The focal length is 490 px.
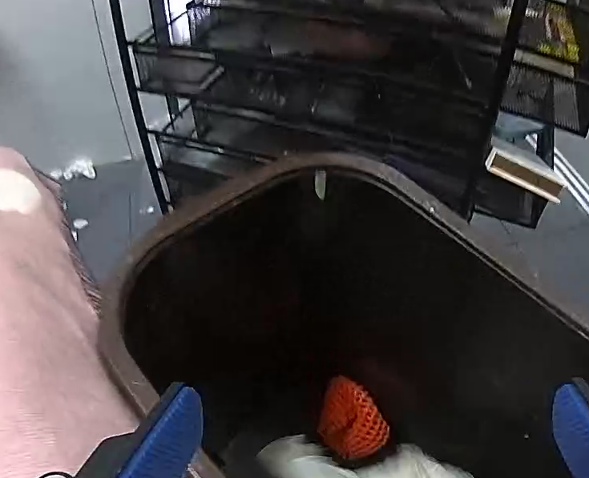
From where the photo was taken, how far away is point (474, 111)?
18.92 inches

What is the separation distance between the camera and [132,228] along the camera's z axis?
1179 millimetres

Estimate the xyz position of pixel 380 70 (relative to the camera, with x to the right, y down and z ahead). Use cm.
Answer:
(9.1, -18.8, 52.1)

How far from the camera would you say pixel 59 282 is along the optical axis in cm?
26.1

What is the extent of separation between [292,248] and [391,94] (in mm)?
269

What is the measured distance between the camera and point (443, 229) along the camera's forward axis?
0.292 meters

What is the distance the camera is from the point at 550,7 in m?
0.466

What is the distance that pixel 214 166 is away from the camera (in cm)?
70.8

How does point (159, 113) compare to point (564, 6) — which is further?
point (159, 113)

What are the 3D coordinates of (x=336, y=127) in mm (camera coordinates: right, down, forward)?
(48, -130, 565)

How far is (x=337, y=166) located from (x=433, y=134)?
9.86 inches

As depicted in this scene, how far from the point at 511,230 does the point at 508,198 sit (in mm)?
648

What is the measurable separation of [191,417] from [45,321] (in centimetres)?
15.1

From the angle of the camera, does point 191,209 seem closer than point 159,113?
Yes

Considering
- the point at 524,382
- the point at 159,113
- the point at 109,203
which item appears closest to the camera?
the point at 524,382

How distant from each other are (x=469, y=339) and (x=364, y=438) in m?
0.186

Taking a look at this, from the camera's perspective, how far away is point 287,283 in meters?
0.383

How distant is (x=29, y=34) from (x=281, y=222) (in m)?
1.045

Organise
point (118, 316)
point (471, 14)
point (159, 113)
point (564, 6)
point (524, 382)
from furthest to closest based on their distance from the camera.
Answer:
point (159, 113) → point (471, 14) → point (564, 6) → point (524, 382) → point (118, 316)

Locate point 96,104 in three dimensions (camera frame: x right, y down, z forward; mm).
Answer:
(-531, -349, 1193)

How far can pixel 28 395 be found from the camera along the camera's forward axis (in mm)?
176

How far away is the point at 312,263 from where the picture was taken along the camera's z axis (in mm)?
376

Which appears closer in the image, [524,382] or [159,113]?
[524,382]
